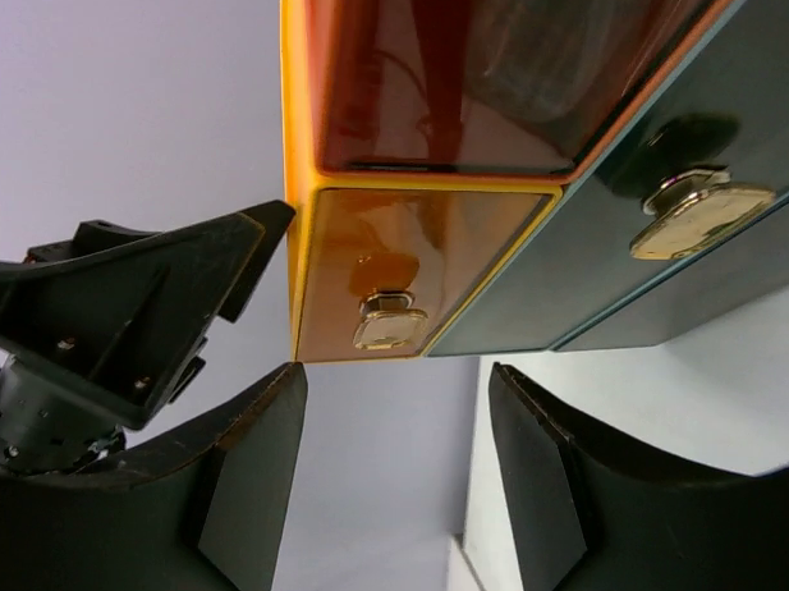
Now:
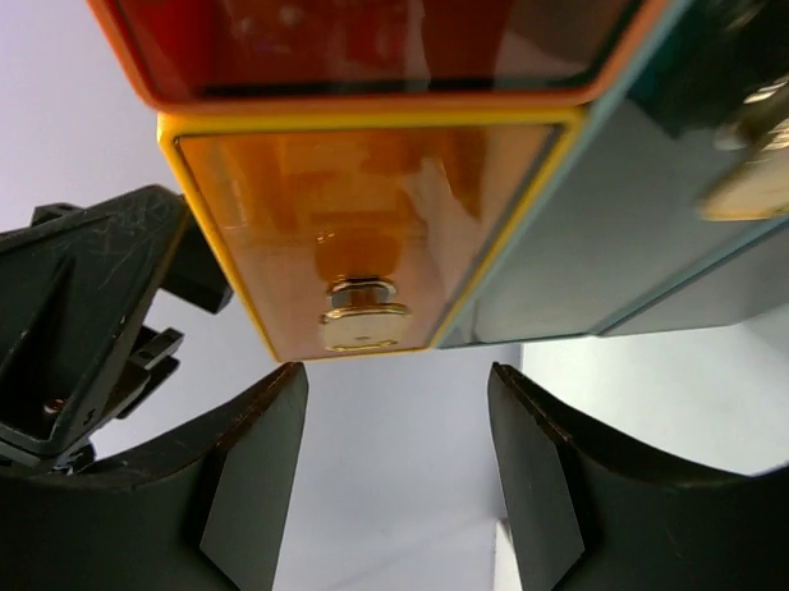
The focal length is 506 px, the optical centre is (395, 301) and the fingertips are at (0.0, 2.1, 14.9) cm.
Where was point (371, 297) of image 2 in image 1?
[397, 305]
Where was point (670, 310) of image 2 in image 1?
[609, 330]
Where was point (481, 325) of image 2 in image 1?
[464, 337]
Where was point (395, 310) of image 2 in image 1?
[417, 314]
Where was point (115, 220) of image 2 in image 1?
[207, 238]
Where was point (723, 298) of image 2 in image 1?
[648, 322]
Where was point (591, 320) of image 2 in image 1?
[549, 336]
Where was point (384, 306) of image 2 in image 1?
[409, 311]
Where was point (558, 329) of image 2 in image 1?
[522, 343]
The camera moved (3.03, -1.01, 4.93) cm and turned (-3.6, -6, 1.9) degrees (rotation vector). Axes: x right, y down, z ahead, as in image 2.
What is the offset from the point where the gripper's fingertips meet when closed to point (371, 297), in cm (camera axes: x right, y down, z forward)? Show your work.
Match in image 1: (397, 305)
Lens distortion: small
Corrected for the turn = (397, 305) rotated by (3.6, 6, -1.9) degrees = (450, 272)
Parallax in x = 450 − 371 = 79 px
Pixels from centre = 450 − 395 = 55 px
Depth = (focal length × move right − pixels from centre × move ahead) / parallax = (506 × 3.03 − 55 × 4.93) / 79 = (1533.18 − 271.15) / 79 = 1262.03 / 79 = 16.0 cm
Right of the camera = (x − centre x) × depth / focal length = (371 − 395) × 16.0 / 506 = -0.8 cm
Down from the camera = (y − centre y) × depth / focal length = (297 − 301) × 16.0 / 506 = -0.1 cm
From the fingertips = (right, down, depth) − fingertips = (-0.8, -0.1, 16.0) − (0.0, 2.1, 14.9) = (-0.8, -2.2, 1.1) cm
If I closed now, would that point be between the fingertips? no
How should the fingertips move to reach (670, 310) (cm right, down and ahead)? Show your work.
Match in image 1: (609, 330)
Lens distortion: small
Corrected for the turn = (609, 330) rotated by (3.6, 6, -1.9) degrees = (675, 290)
Parallax in y = 290 − 310 = -20 px
Pixels from centre = 290 − 301 = -11 px
Depth = (focal length × move down − pixels from centre × move ahead) / parallax = (506 × (-1.01) − (-11) × 4.93) / (-20) = (-511.06 − (-54.23)) / (-20) = -456.83 / (-20) = 22.8 cm
Right of the camera ≈ 12.5 cm
Down from the camera ≈ 0.4 cm
From the fingertips = (right, down, depth) − fingertips = (12.5, 0.4, 22.8) − (0.0, 2.1, 14.9) = (12.5, -1.7, 7.9) cm
If I closed now, would that point be between the fingertips? no
